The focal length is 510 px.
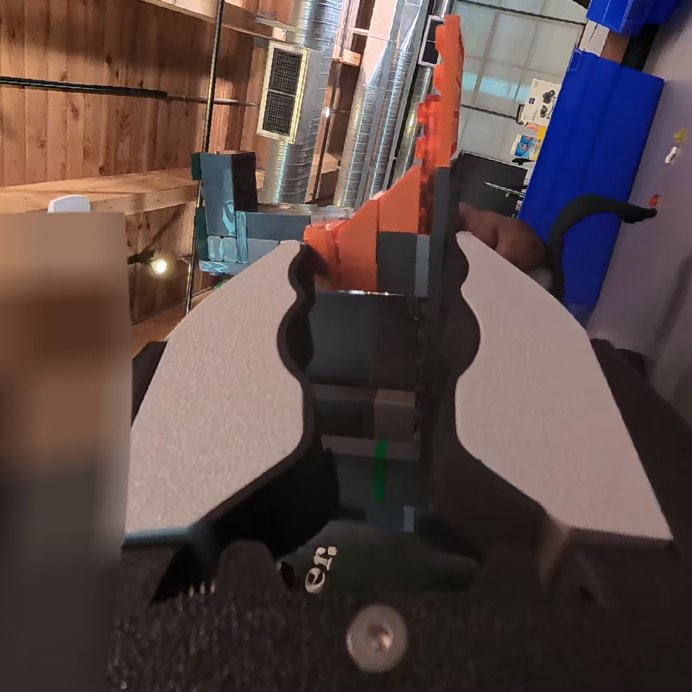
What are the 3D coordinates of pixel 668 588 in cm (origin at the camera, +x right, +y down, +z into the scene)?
(3.6, 2.6, 5.9)

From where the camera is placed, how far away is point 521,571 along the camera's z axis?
0.061m

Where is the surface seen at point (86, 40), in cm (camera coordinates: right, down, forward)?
(-147.0, -176.5, 277.4)

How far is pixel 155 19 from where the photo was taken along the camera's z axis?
314.1cm

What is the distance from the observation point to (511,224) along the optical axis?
0.289 metres

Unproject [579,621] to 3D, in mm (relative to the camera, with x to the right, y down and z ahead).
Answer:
(23, 27, 53)

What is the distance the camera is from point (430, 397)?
14.4 cm

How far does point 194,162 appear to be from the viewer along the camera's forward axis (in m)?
0.145

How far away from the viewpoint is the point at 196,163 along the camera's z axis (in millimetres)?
145

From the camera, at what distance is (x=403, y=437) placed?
152mm

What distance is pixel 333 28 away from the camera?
3565mm

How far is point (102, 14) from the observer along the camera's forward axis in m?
2.790
